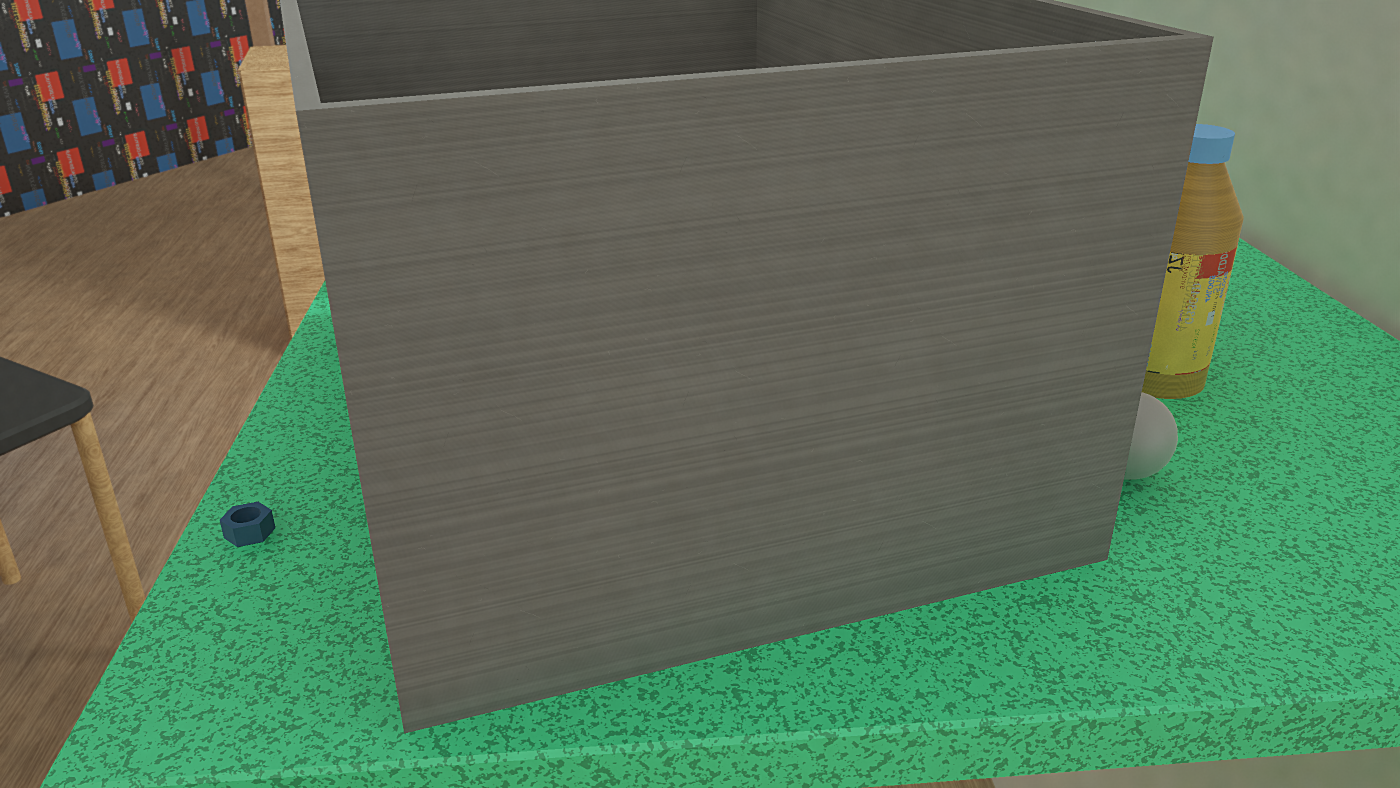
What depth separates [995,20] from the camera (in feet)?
1.585

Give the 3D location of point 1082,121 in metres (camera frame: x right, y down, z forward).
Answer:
(0.130, -0.093, 0.376)

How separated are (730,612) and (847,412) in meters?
0.090

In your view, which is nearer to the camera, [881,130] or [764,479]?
[881,130]

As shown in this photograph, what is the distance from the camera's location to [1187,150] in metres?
0.397

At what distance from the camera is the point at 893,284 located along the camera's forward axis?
379 mm

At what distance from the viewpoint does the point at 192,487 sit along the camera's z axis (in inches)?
85.99

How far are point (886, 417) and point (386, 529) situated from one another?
0.179 meters

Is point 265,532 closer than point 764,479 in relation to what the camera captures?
No

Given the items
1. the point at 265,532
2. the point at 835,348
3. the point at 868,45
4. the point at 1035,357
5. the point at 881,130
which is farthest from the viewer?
the point at 868,45

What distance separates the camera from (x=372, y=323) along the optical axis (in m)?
0.322

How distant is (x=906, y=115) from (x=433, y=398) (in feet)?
0.569

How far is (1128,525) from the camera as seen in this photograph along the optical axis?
0.504 metres

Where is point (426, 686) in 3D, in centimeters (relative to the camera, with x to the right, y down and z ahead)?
(-9.6, 10.2, 38.6)

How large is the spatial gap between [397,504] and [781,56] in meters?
0.455

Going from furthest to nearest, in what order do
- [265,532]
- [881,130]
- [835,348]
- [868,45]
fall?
1. [868,45]
2. [265,532]
3. [835,348]
4. [881,130]

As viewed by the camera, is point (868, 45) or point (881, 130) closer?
point (881, 130)

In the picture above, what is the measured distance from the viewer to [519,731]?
39.3 cm

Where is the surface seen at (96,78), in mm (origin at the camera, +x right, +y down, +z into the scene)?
(-2099, -1097, 3840)

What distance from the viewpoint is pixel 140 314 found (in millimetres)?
2948

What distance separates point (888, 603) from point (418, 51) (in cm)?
44.0

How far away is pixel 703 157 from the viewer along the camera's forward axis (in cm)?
33.5

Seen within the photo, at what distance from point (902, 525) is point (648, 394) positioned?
0.127m
